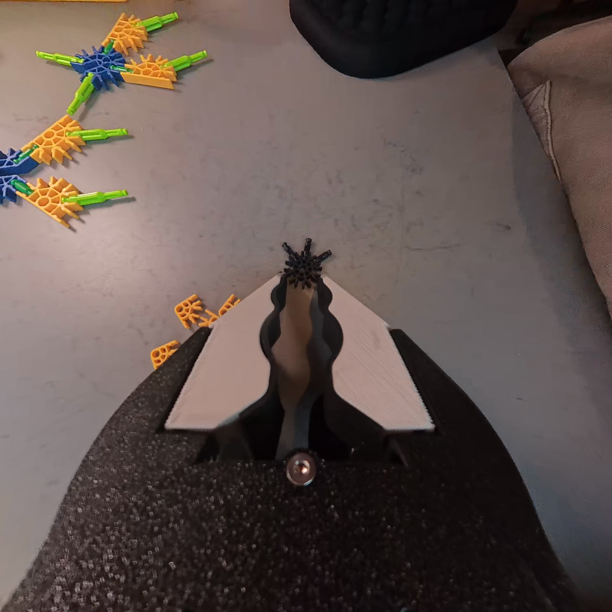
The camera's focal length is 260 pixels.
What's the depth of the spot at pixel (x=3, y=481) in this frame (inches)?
~4.8 inches
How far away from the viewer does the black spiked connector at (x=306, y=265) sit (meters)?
~0.156 meters
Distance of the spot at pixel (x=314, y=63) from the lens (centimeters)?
~20.5 centimeters
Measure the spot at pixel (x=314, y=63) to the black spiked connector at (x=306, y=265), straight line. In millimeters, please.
~176 millimeters
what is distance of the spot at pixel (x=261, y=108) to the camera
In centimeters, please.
~19.1 centimeters
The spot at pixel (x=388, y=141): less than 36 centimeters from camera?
Yes
